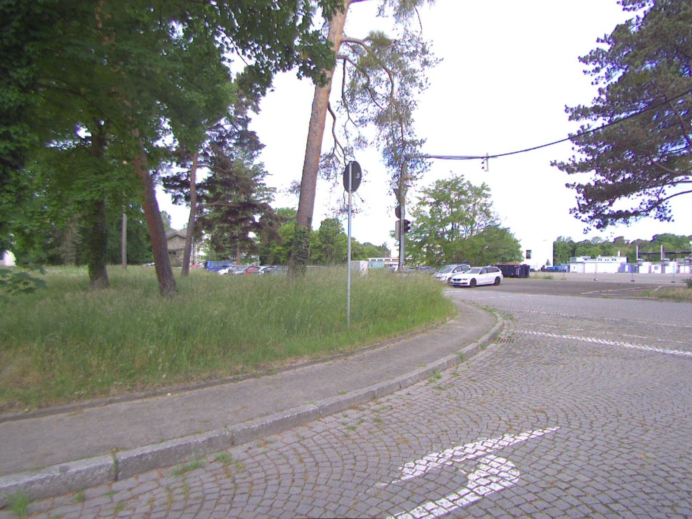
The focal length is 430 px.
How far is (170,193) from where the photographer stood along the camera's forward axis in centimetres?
3048

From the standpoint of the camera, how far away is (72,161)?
52.8ft

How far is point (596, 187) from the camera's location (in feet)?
79.8

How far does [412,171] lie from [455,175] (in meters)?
27.7

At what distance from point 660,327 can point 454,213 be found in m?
31.7

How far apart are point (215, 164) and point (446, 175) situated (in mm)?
24472

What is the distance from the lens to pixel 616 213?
28963 millimetres

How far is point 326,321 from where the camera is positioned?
25.5 ft

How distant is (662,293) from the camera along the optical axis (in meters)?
20.7

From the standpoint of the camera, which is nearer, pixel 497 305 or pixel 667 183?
pixel 497 305

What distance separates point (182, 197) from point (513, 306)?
25108 millimetres

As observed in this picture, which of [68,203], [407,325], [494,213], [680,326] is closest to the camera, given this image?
[407,325]

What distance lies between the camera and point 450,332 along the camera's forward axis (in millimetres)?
9224

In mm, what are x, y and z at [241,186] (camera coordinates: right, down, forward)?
(-6823, -4576, 27607)

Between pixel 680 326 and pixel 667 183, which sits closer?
pixel 680 326

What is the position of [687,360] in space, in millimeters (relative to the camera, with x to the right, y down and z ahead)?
(5430, 1551, 6841)

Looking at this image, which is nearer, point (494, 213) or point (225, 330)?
point (225, 330)

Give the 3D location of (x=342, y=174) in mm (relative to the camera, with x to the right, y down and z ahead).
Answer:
(-63, -1582, 8251)

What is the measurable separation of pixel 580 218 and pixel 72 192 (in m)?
29.8

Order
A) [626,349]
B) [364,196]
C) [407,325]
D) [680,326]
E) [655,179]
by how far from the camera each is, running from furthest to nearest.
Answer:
[655,179] → [364,196] → [680,326] → [407,325] → [626,349]

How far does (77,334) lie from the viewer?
18.1ft

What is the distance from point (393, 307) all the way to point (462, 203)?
32563mm

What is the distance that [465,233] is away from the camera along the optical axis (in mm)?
41749
